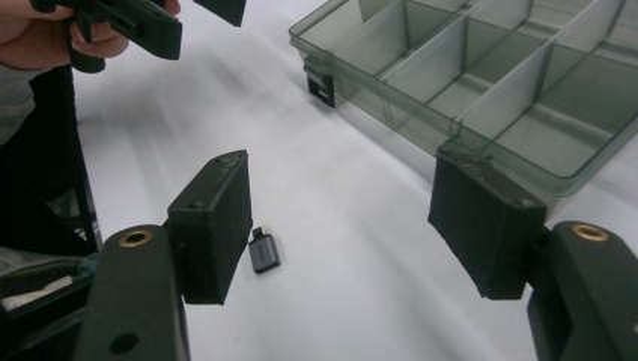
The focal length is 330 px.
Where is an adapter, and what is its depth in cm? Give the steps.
Pixel: (264, 250)
Opposite edges: (250, 252), (276, 245)
Span in the image = √((276 − 250)² + (252 − 245)²) = 27 px
True span ≈ 1.5 cm
Distance = focal length × true span / span in the image = 330 × 1.5 / 27 = 18.3 cm
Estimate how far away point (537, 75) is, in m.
0.164
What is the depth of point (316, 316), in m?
0.158
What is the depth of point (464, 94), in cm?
20.3
